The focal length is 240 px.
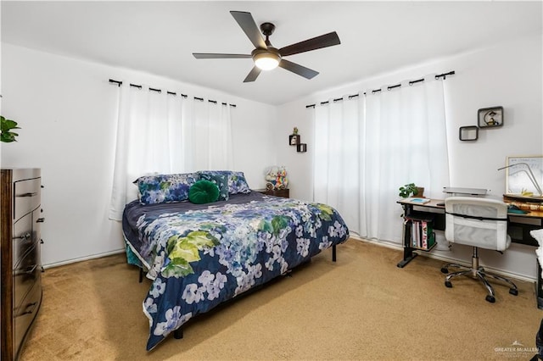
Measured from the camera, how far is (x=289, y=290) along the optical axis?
7.34 ft

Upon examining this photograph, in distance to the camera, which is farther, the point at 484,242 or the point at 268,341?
the point at 484,242

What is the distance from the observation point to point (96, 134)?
2.99m

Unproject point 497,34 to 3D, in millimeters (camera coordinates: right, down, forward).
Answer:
(2203, -1426, 2338)

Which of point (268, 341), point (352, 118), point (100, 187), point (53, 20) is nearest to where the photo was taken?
point (268, 341)

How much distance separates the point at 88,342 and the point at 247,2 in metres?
2.64

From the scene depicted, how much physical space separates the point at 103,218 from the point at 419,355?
3493 mm

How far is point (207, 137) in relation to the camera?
387 centimetres

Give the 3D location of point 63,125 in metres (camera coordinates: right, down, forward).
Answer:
(-2.41, -0.63, 2.78)

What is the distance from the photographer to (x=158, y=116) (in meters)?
3.38

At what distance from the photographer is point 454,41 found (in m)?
2.46

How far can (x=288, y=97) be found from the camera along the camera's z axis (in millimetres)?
4391

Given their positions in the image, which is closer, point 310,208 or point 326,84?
point 310,208

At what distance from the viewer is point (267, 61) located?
2.05 meters

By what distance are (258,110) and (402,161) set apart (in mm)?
2729

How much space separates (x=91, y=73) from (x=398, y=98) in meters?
3.93

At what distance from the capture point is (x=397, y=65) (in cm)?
305

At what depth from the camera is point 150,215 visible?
2.26 metres

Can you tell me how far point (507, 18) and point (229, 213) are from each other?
303cm

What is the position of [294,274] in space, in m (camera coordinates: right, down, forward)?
(0.25, 1.00, 2.54)

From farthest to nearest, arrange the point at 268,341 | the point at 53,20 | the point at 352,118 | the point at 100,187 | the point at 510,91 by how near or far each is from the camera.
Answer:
the point at 352,118, the point at 100,187, the point at 510,91, the point at 53,20, the point at 268,341

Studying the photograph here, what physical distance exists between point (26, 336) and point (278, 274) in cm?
176

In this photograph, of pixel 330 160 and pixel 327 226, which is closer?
pixel 327 226
